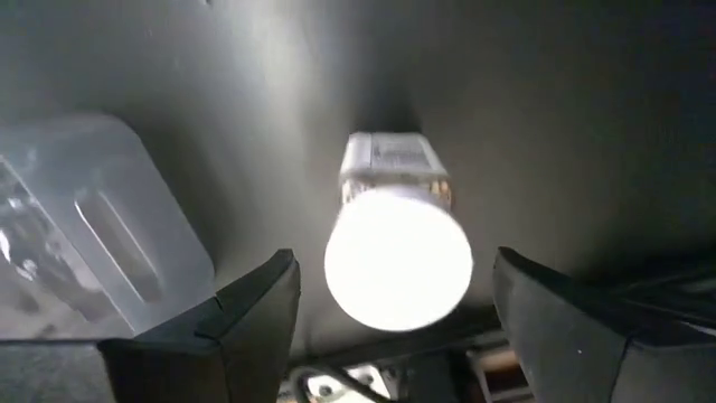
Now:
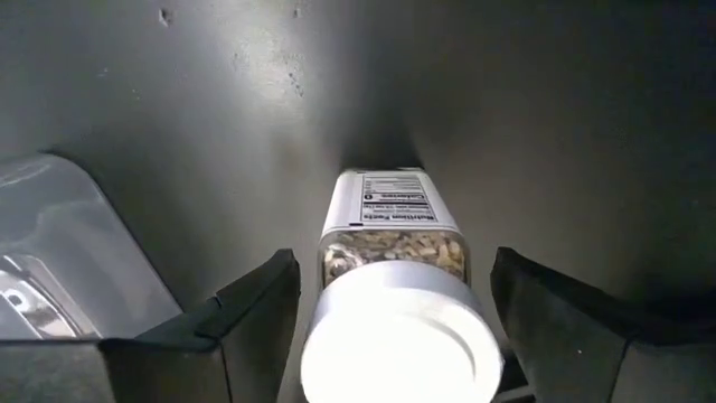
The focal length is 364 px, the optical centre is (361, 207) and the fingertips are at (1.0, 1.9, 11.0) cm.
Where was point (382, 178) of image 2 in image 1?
[387, 139]
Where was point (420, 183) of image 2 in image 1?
[419, 143]
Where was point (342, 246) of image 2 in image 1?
[356, 180]
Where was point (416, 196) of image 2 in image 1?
[416, 152]
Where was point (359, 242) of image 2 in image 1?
[369, 178]
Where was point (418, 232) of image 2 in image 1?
[416, 174]
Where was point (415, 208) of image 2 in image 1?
[415, 160]
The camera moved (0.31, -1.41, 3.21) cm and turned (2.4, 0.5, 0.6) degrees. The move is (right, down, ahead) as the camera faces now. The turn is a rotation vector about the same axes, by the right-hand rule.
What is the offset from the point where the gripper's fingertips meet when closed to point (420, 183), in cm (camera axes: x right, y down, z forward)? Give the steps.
Same point in image 1: (419, 143)
Lens distortion: small
Without the rotation = (419, 143) rotated by (-2.4, -0.5, -0.6) degrees = (415, 158)
Parallax in y = 158 - 183 = -25 px
Pixels from centre = 158 - 207 = -49 px
Depth = (focal length × move down - pixels from centre × move ahead) / parallax = (364 × (-1.41) - (-49) × 3.21) / (-25) = (-513.24 - (-157.29)) / (-25) = -355.95 / (-25) = 14.2 cm
Right of the camera = (x - centre x) × depth / focal length = (420 - 361) × 14.2 / 364 = 2.3 cm
Down from the camera = (y - centre y) × depth / focal length = (183 - 207) × 14.2 / 364 = -0.9 cm
From the fingertips = (right, down, depth) - fingertips = (2.3, -0.9, 14.2) - (1.0, 1.9, 11.0) = (1.3, -2.8, 3.2) cm
Between the fingers? no
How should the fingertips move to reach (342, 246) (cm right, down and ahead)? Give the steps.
Same point in image 1: (356, 180)
Lens distortion: small
Without the rotation = (356, 180) rotated by (-2.4, -0.5, -0.6) degrees = (353, 195)
Parallax in y = 195 - 246 = -51 px
Pixels from centre = 195 - 207 = -12 px
Depth = (focal length × move down - pixels from centre × move ahead) / parallax = (364 × (-1.41) - (-12) × 3.21) / (-51) = (-513.24 - (-38.52)) / (-51) = -474.72 / (-51) = 9.3 cm
Right of the camera = (x - centre x) × depth / focal length = (342 - 361) × 9.3 / 364 = -0.5 cm
Down from the camera = (y - centre y) × depth / focal length = (246 - 207) × 9.3 / 364 = 1.0 cm
From the fingertips = (right, down, depth) - fingertips = (-0.5, 1.0, 9.3) - (1.0, 1.9, 11.0) = (-1.5, -0.9, -1.7) cm
Between the fingers? maybe
